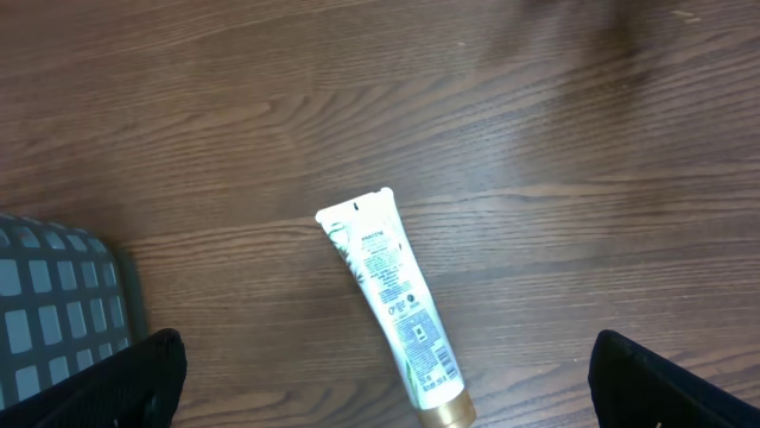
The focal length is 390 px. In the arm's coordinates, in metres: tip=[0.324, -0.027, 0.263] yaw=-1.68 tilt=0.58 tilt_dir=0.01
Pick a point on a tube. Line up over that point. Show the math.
Tube: at (362, 226)
Spot straight below the gripper: (403, 287)
Gap right in the picture ≈ -0.037 m
Gap up in the picture ≈ 0.053 m
Picture right, in the arm's axes = (cos(yaw), sin(yaw)) = (cos(-1.68), sin(-1.68)) = (-0.109, -0.994)
Picture up, in the arm's axes = (-sin(yaw), cos(yaw)) = (0.994, -0.109)
Move = gap right × picture right + gap up × picture up = -0.037 × (-0.109, -0.994) + 0.053 × (0.994, -0.109) = (0.057, 0.031) m
New position = tip + move = (0.324, -0.027) + (0.057, 0.031) = (0.381, 0.004) m
Length of the move = √(0.057² + 0.031²) = 0.065 m
Lined up to begin with (within 0.02 m)? 0.065 ≥ 0.02, so no
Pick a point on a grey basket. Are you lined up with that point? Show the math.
Grey basket: at (67, 322)
Spot straight below the gripper: (403, 287)
Gap right in the picture ≈ -0.242 m
Gap up in the picture ≈ -0.024 m
Picture right, in the arm's axes = (cos(yaw), sin(yaw)) = (cos(-1.68), sin(-1.68)) = (-0.109, -0.994)
Picture up, in the arm's axes = (-sin(yaw), cos(yaw)) = (0.994, -0.109)
Move = gap right × picture right + gap up × picture up = -0.242 × (-0.109, -0.994) + (-0.024) × (0.994, -0.109) = (0.003, 0.243) m
New position = tip + move = (0.324, -0.027) + (0.003, 0.243) = (0.327, 0.216) m
Length of the move = √(0.003² + 0.243²) = 0.243 m
Lined up (within 0.02 m)? 0.243 ≥ 0.02, so no
